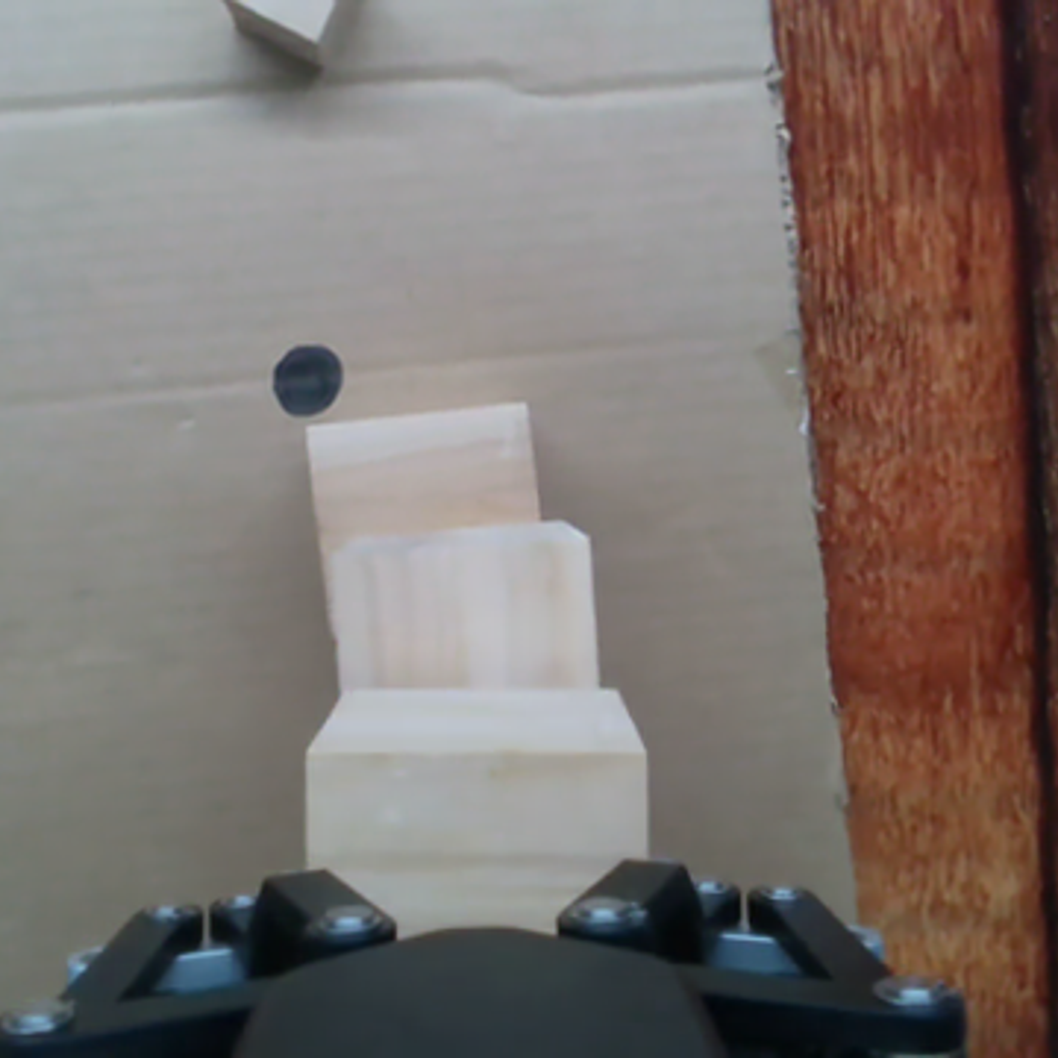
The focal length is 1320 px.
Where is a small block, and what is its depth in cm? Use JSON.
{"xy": [462, 606], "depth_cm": 30.0}
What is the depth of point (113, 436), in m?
0.410
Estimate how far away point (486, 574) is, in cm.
30.0
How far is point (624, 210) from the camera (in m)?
0.415
